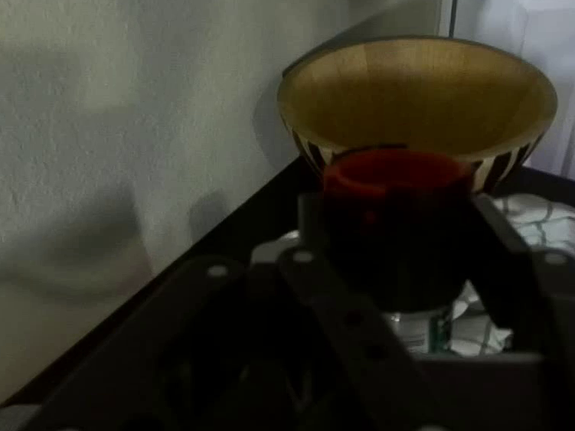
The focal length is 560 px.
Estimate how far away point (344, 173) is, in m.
0.163
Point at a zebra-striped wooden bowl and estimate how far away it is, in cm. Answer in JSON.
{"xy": [438, 94], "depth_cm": 78.1}
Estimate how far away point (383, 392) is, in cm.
7.7
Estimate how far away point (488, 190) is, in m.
0.586
